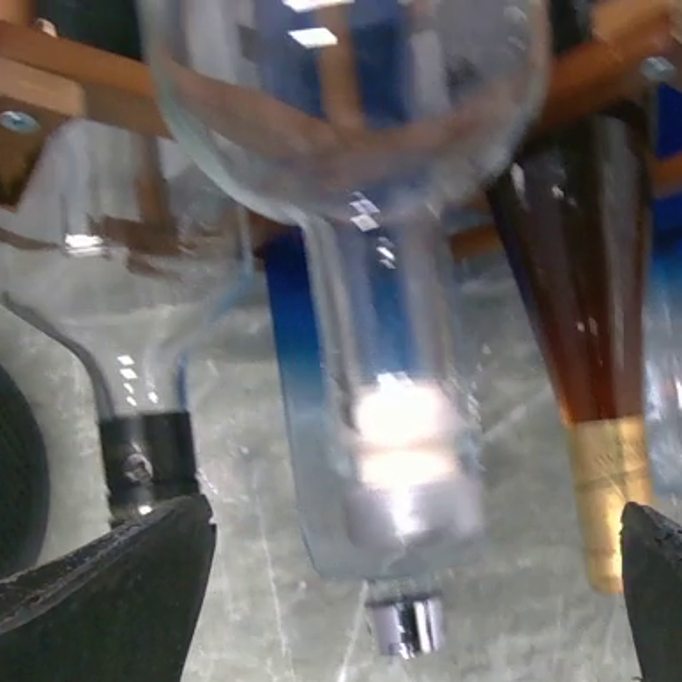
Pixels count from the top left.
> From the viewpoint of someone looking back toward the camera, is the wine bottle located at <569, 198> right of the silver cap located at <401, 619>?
no
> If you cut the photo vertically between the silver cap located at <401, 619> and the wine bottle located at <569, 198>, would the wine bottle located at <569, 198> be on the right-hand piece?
yes
